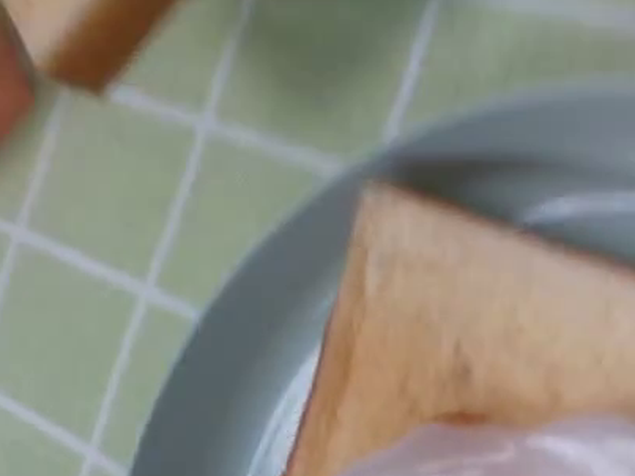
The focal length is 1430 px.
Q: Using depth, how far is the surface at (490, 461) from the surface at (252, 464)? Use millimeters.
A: Looks like 70 millimeters.
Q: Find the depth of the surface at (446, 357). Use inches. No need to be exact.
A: 10 inches.
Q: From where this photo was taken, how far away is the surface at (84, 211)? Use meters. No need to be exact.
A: Somewhere near 0.34 meters.
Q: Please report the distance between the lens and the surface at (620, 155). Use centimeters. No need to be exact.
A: Around 25 centimeters.
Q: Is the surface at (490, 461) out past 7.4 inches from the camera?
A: yes
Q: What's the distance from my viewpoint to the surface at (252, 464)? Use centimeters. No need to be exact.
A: That's 29 centimeters.
